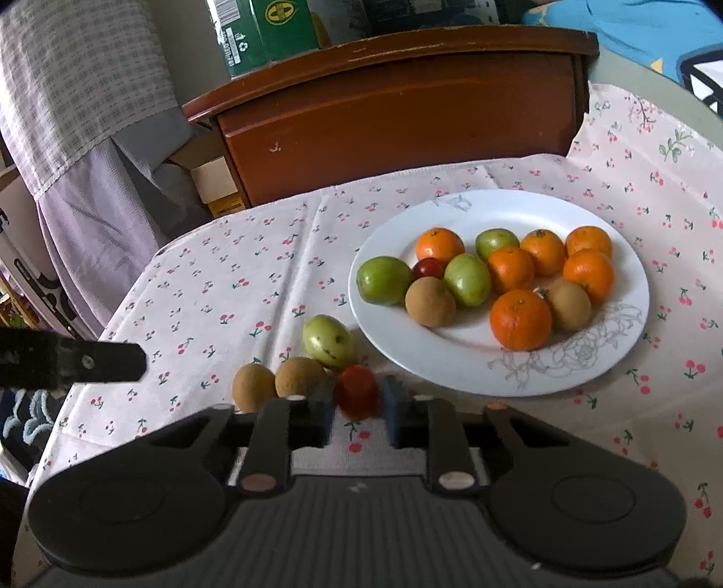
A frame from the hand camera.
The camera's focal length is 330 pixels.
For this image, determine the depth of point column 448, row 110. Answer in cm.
The depth is 31.9 centimeters.
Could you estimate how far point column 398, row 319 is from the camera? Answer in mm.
194 millimeters from the camera.
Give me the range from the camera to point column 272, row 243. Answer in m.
Close to 0.329 meters.
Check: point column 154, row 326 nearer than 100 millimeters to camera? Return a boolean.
False
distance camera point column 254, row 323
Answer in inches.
Roughly 9.5 inches from the viewpoint.
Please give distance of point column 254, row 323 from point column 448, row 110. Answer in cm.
29.8 centimeters or so.
